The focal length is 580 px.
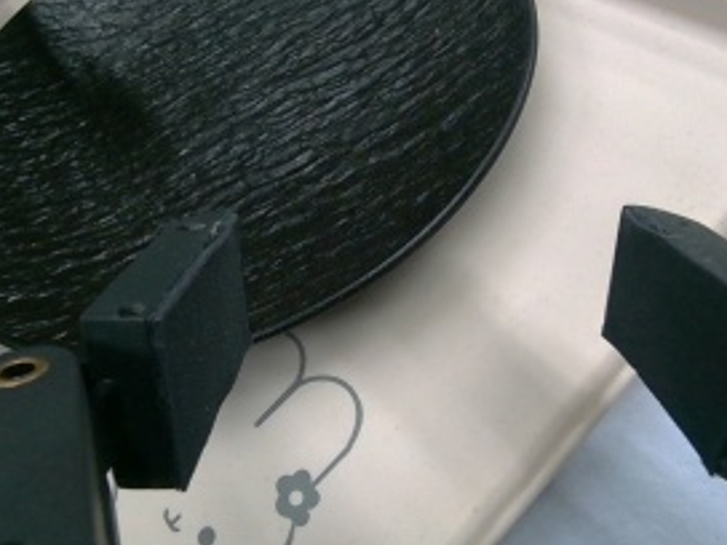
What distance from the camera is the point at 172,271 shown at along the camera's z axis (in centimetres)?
7.9

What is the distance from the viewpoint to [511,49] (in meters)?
0.162

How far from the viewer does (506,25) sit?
0.549 ft

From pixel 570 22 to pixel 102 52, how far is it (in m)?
0.176

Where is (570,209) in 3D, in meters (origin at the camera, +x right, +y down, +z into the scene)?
(0.057, -0.017, 0.157)

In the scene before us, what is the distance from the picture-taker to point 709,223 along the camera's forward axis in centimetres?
14.4

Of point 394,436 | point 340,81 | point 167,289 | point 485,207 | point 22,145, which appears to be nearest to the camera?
point 167,289

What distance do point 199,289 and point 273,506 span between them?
79mm

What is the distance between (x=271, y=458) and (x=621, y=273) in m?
0.094

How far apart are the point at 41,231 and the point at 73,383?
13.7cm

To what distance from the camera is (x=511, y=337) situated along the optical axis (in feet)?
0.471

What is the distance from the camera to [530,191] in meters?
0.163

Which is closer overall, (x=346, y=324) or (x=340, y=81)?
(x=346, y=324)

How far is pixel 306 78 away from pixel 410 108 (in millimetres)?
43

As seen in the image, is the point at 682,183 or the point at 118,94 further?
the point at 118,94

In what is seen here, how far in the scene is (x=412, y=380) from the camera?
0.145 metres

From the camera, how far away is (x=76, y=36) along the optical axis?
23.5 cm

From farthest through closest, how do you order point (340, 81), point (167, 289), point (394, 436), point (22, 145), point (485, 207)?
point (22, 145), point (340, 81), point (485, 207), point (394, 436), point (167, 289)

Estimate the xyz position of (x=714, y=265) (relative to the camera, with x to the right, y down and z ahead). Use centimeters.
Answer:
(4.8, -0.1, 7.6)

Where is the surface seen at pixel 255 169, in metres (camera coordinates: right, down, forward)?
(-0.033, -0.031, 0.178)

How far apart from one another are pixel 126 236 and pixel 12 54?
121mm

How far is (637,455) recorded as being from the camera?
0.412 ft
